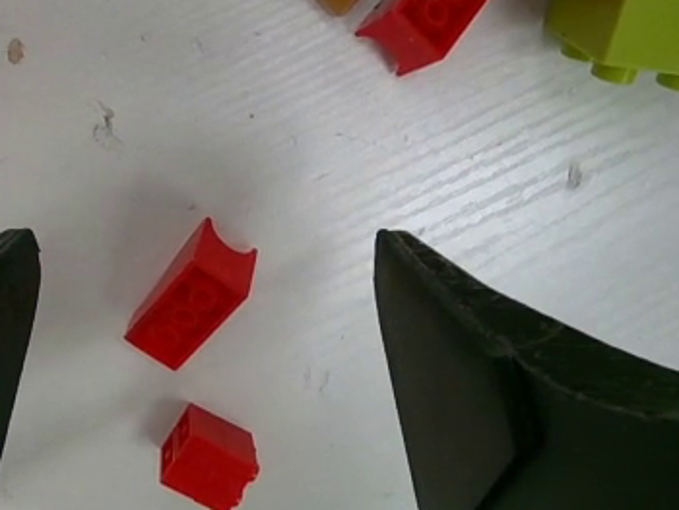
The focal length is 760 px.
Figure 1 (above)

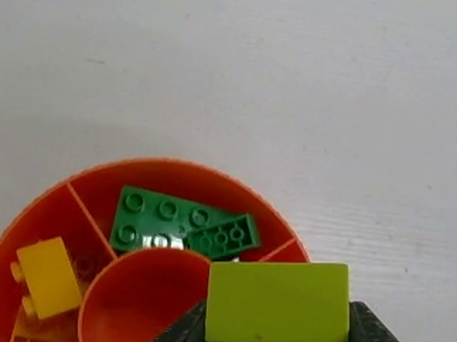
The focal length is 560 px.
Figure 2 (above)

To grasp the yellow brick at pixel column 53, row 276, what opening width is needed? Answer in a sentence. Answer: I'd say 19 mm.
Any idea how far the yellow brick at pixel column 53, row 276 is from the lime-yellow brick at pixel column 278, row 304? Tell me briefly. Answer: Just about 154 mm.
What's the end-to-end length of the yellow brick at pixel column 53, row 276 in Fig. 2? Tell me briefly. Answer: Best guess, 31 mm.
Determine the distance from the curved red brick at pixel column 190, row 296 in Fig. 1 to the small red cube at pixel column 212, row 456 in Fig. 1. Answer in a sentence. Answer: It's about 42 mm.
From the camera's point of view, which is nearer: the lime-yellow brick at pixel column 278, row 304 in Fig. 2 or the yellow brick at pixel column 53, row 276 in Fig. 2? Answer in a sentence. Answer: The nearer one is the lime-yellow brick.
